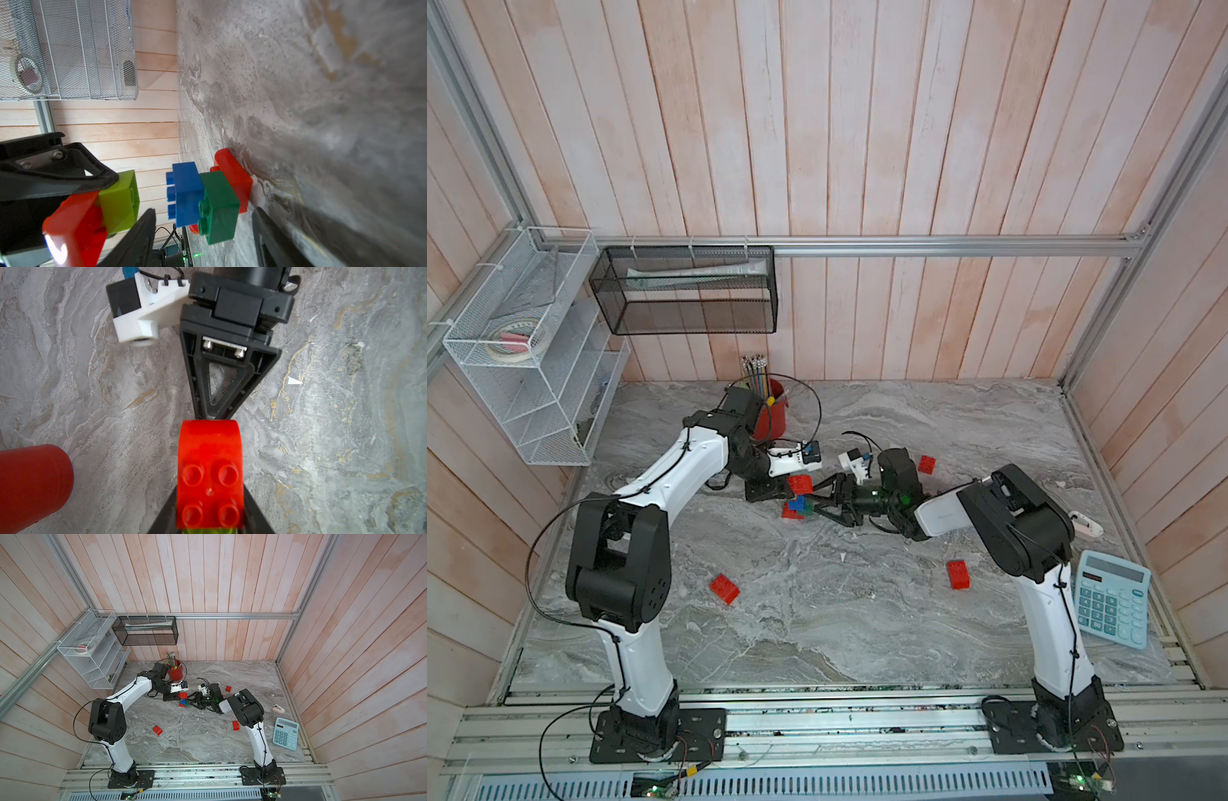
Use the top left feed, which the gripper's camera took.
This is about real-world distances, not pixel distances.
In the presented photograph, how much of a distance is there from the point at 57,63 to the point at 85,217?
50.0 cm

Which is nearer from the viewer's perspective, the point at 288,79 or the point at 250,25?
the point at 288,79

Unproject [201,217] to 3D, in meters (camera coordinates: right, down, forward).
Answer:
(-0.002, 0.049, 0.093)

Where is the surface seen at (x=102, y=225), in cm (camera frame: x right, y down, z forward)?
(-6.6, 5.6, 9.5)

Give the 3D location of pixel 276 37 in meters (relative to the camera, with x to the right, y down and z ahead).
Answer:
(0.039, -0.049, 0.082)

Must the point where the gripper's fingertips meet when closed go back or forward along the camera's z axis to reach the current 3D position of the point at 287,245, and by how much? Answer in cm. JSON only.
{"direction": "back", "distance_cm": 3.1}

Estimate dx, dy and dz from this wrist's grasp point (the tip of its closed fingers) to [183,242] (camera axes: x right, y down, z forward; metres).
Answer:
(-0.068, 0.276, 0.375)

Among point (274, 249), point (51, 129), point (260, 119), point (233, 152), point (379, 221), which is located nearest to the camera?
point (379, 221)

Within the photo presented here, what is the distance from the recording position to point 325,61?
5.9 cm

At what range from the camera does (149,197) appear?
0.673 meters

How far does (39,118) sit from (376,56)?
713mm

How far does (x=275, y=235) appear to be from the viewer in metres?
0.069

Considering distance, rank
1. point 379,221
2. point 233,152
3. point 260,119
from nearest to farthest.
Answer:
point 379,221 → point 260,119 → point 233,152

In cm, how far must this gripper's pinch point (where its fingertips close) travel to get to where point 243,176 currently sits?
4.0

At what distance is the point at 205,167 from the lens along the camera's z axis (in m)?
0.235

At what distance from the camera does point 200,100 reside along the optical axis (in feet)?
0.805

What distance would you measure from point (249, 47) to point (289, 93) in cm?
5.0

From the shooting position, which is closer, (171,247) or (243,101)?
(243,101)

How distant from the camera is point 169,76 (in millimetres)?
556

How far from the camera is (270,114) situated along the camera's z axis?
91 mm

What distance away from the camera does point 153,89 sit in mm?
554

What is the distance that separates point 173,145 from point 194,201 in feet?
1.819

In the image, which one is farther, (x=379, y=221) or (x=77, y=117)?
(x=77, y=117)

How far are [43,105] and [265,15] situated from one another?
0.661 metres

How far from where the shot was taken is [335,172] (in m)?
0.058

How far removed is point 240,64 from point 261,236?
0.111 meters

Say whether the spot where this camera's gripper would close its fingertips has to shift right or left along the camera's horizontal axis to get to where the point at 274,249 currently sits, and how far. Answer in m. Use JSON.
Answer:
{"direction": "right", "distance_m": 0.031}
